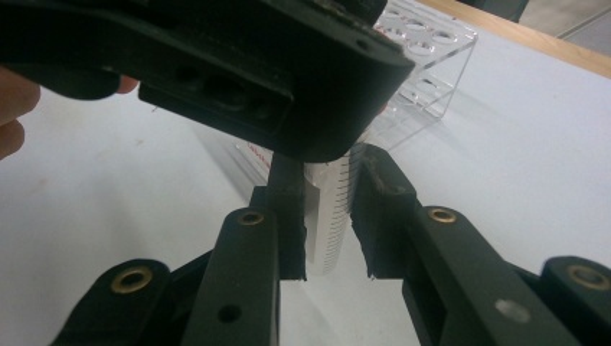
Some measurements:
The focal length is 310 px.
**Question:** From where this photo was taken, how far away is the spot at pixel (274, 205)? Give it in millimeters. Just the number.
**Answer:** 77

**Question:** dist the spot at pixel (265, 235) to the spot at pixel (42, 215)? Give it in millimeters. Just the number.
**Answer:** 205

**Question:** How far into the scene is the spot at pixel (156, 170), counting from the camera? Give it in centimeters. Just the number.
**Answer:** 22.2

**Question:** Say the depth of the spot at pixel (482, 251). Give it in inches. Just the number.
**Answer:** 2.4

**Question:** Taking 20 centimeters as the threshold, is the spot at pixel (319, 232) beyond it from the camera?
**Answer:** No.

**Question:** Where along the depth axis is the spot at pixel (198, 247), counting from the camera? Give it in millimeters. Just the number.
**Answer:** 185

